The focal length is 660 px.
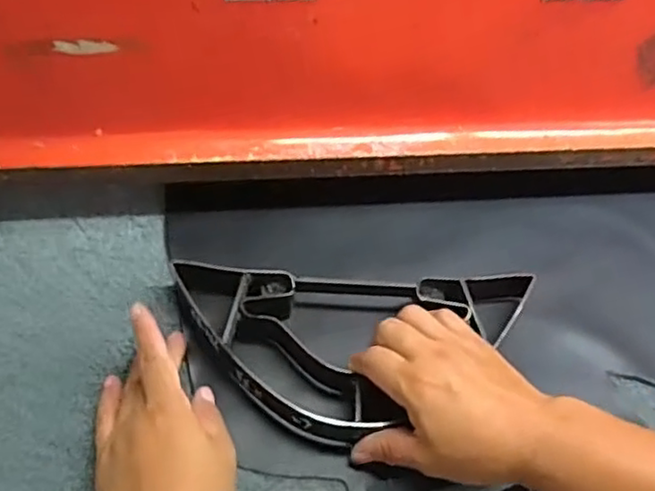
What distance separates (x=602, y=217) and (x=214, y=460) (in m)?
0.388

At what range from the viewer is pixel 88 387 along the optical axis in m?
0.465

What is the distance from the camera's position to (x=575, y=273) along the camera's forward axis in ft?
1.754

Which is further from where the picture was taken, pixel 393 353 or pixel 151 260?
pixel 151 260

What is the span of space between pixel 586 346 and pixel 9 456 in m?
0.419

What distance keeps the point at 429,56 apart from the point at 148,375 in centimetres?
29.1

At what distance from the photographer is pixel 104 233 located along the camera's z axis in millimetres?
540

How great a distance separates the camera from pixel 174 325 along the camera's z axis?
0.494 metres

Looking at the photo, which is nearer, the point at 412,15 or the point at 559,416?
the point at 559,416

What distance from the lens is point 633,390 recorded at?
495 millimetres

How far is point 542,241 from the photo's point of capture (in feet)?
1.797

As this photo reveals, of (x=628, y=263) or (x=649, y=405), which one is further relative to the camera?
(x=628, y=263)

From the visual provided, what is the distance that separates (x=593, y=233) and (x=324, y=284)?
0.797 ft

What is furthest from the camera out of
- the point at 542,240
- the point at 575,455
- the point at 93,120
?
the point at 542,240

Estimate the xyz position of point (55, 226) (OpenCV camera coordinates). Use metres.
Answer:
(-0.223, -0.016, 0.542)

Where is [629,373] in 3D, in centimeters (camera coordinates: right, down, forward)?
(22.9, 9.7, 50.1)

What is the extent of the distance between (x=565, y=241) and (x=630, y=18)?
179mm

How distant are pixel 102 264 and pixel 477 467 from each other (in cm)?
32.0

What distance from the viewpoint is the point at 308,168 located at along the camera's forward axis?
0.528 m

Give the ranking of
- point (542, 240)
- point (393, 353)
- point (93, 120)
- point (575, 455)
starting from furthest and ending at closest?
point (542, 240) → point (93, 120) → point (393, 353) → point (575, 455)

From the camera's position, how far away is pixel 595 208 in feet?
1.913

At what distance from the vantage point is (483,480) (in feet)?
1.262

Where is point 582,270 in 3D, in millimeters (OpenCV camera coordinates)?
(207, 20, 537)
